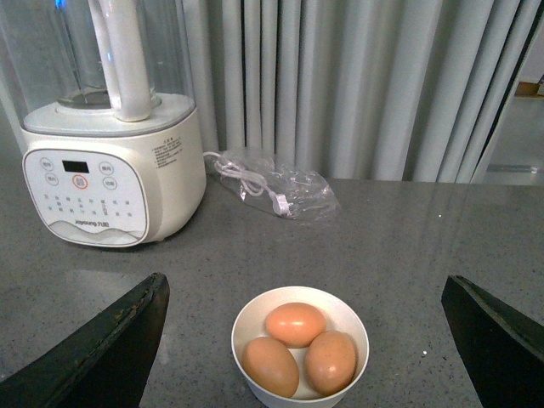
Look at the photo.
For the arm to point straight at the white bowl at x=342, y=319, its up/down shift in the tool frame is 18.1 cm down.
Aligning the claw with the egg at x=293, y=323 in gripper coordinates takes 1.1 cm right and 17.6 cm down.
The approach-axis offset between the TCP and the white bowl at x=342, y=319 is 14.8 cm.
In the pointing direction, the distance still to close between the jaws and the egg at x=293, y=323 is 13.9 cm.
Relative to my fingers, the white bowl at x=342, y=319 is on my right.
